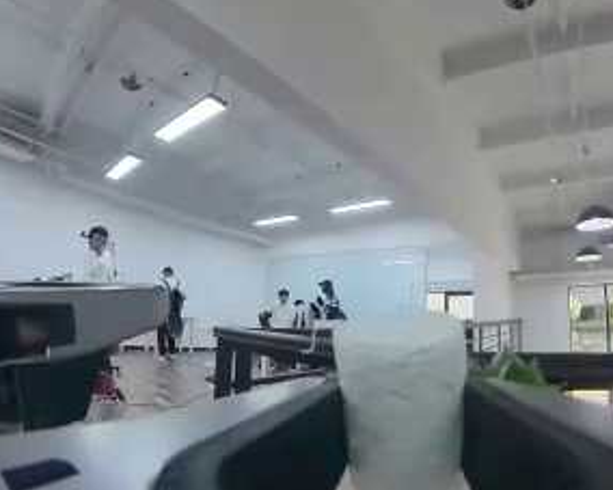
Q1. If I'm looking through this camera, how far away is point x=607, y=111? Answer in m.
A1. 2.843 meters

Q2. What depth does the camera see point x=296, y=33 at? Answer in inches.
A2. 66.0 inches

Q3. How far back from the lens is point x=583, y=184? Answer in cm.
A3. 412.9 centimeters

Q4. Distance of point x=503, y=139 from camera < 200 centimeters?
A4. nope

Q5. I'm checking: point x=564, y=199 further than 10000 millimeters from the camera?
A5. nope

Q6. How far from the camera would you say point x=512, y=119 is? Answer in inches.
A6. 144.3 inches

